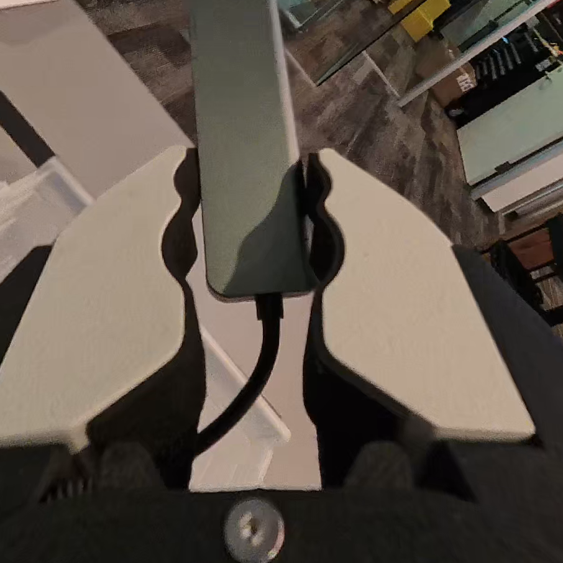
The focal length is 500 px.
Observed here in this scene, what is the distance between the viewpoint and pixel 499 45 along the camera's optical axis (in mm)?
4694

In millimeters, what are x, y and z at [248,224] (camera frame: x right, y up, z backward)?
(-9, 16, -124)

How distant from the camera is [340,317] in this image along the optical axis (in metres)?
0.08

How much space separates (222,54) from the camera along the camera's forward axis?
130 mm

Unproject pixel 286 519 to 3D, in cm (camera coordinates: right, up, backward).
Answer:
(0.0, -2.3, -5.7)

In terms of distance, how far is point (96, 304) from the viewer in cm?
8.3

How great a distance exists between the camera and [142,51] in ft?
5.49

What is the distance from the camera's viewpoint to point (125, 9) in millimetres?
1689

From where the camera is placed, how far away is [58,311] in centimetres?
8.1

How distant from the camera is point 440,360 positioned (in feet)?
0.25

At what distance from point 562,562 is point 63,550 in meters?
0.05

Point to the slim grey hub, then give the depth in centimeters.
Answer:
(236, 90), 12.9 centimeters
